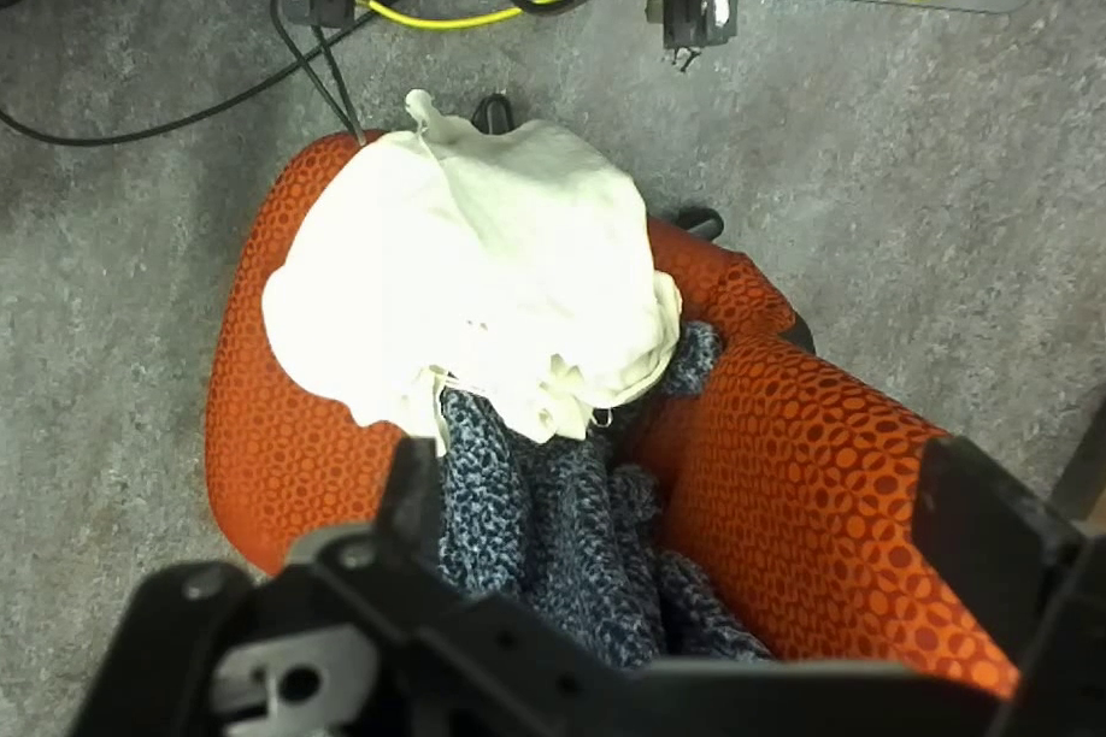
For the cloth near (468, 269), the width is 34.5 cm.
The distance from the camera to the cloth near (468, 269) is 74.5 cm.
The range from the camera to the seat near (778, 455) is 56.8 cm.
